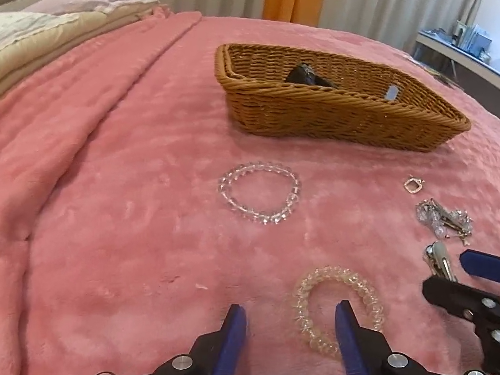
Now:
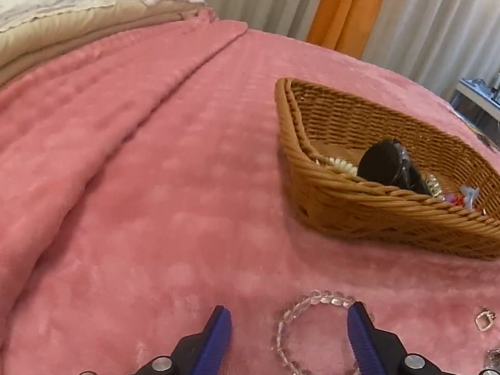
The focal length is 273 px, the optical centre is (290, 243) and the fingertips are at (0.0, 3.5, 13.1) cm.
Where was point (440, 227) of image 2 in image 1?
[350, 111]
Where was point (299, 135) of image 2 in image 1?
[227, 70]
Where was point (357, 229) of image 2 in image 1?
[282, 125]
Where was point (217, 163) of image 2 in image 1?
[179, 110]
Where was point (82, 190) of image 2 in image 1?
[86, 138]
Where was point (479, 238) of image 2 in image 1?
[394, 121]
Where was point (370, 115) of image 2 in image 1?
[299, 59]
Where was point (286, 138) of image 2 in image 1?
[217, 74]
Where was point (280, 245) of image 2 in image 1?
[226, 143]
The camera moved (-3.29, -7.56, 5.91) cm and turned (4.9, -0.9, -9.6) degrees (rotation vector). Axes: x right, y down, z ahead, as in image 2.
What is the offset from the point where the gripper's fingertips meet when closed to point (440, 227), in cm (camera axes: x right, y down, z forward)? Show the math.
Match in image 1: (350, 111)
Lens distortion: too large to triangulate
Estimated depth ≈ 16.3 cm
Right of the camera ≈ 10.1 cm
Down from the camera ≈ -1.1 cm
From the fingertips = (right, down, depth) - fingertips = (10.1, -1.1, 16.3) - (0.0, 3.5, 13.1) = (10.1, -4.6, 3.2) cm
Would the fingertips close on that exact spot? no
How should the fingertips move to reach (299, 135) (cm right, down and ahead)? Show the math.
Match in image 1: (227, 70)
Lens distortion: too large to triangulate
Estimated depth ≈ 14.7 cm
Right of the camera ≈ 0.5 cm
Down from the camera ≈ -6.1 cm
From the fingertips = (right, down, depth) - fingertips = (0.5, -6.1, 14.7) - (0.0, 3.5, 13.1) = (0.5, -9.6, 1.6) cm
Would the fingertips close on that exact spot? no
